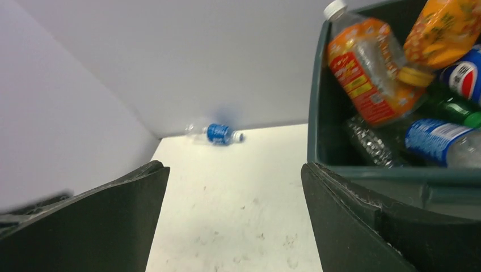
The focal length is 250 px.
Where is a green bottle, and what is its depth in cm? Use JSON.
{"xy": [446, 107], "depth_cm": 31.4}
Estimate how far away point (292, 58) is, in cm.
59.3
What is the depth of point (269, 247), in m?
0.545
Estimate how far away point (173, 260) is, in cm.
62.5
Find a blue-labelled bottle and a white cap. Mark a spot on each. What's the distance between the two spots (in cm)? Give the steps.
Blue-labelled bottle: pixel (218, 134), depth ≈ 80.1 cm
White cap: pixel (237, 135), depth ≈ 82.0 cm
Offset in the image plane ≈ 6.4 cm
Depth offset = 82.0 - 80.1 = 1.9 cm
Distance = √(offset in the image plane² + depth offset²) = √(6.4² + 1.9²) = 6.7 cm
